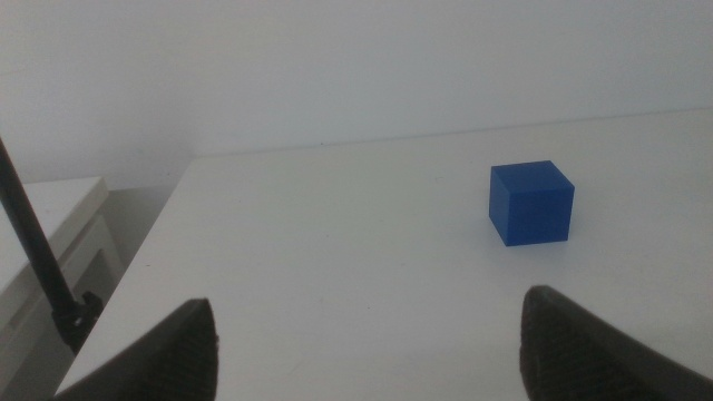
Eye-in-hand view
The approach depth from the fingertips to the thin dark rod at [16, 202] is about 27.9 centimeters.
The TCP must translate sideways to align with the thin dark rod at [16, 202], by 27.5 centimeters left.
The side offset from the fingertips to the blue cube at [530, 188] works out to 12.8 centimeters right.
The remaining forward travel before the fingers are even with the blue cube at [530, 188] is 25.6 centimeters.
